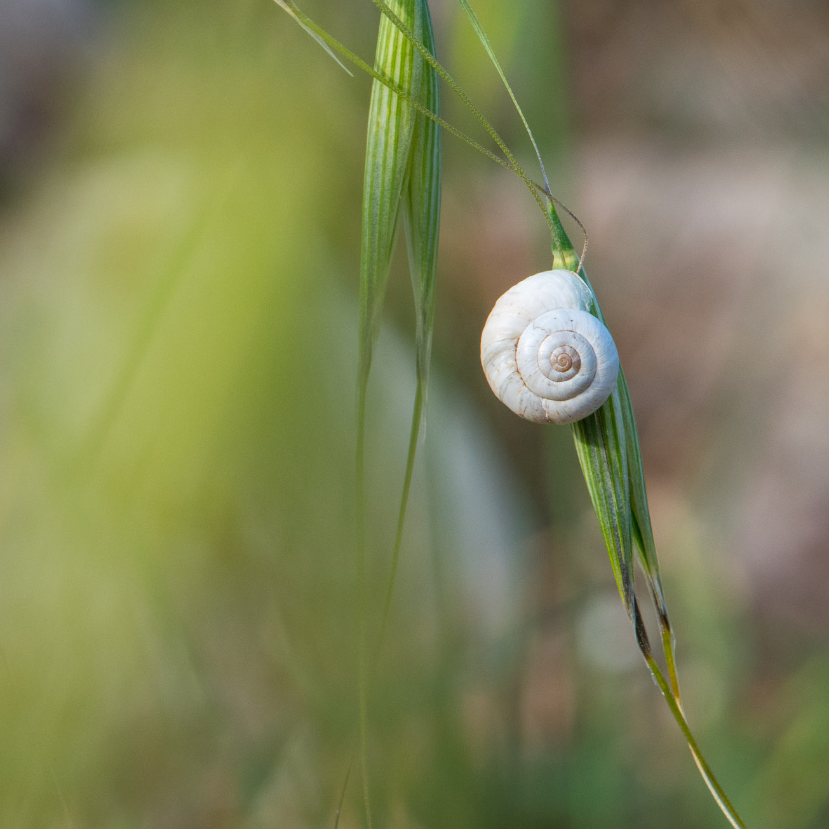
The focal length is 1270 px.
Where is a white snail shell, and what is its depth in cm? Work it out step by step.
Location: (549, 350)
Opposite edges: (530, 277), (568, 421)
Size in the image = sqrt((568 - 530)^2 + (421 - 277)^2) = 149 px
Actual size: about 1.1 cm
Depth = focal length * actual size / size in the image = 1270 * 1.1 / 149 = 9.4 cm
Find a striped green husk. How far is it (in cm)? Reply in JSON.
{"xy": [631, 540], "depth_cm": 9.4}
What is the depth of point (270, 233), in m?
0.121
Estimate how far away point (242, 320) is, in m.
0.121
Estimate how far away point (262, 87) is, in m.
0.136
